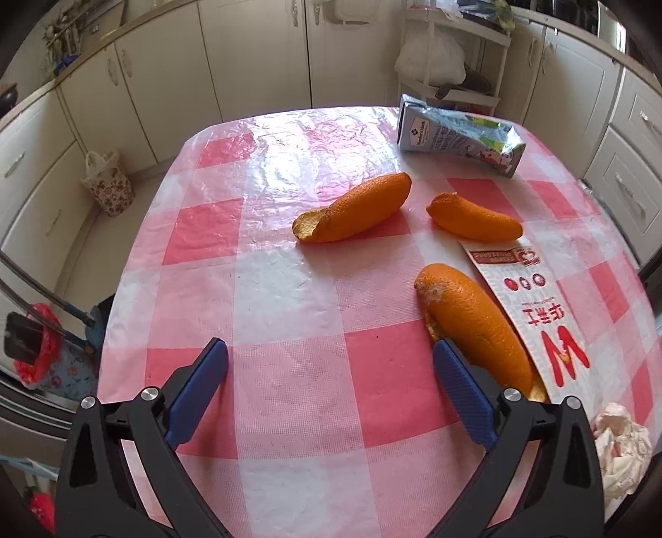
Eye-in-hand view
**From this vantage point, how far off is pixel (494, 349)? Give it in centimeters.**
8.9 centimeters

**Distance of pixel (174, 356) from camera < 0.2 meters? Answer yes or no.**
yes

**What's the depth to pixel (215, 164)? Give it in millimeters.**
208 millimeters

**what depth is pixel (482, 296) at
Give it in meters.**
0.104 meters

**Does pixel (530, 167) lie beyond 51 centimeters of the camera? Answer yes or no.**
no

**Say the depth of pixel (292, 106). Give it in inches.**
34.0 inches

